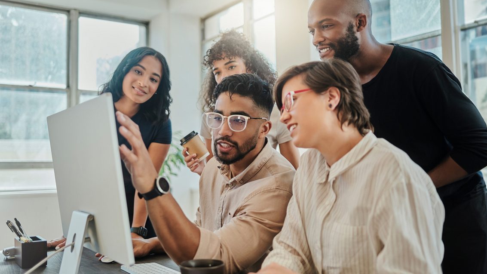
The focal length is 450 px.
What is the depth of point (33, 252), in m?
1.52
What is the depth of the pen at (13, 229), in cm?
166.1
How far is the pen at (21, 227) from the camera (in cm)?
166.4
